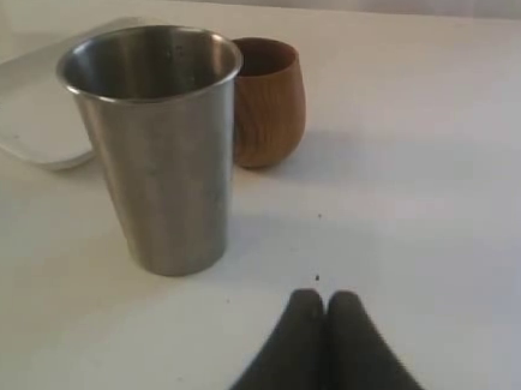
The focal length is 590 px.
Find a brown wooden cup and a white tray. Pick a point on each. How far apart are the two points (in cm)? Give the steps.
Brown wooden cup: at (265, 102), depth ≈ 39.4 cm
White tray: at (11, 105), depth ≈ 50.5 cm
Difference in the image plane ≈ 22.5 cm
Depth difference = 50.5 − 39.4 = 11.1 cm
Distance = √(difference in the image plane² + depth difference²) = √(22.5² + 11.1²) = 25.1 cm
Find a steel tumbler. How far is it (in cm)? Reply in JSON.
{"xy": [160, 149], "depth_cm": 27.5}
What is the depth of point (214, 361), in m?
0.295
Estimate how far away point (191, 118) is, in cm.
27.2
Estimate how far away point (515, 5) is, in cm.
70.5
